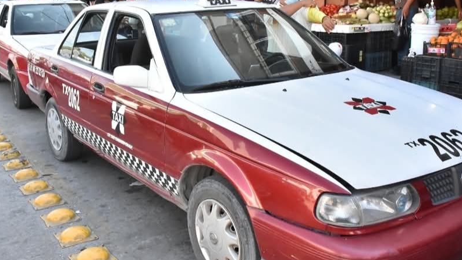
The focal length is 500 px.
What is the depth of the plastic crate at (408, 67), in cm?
651.6
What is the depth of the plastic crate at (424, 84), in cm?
623.8
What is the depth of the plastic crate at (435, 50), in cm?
614.6
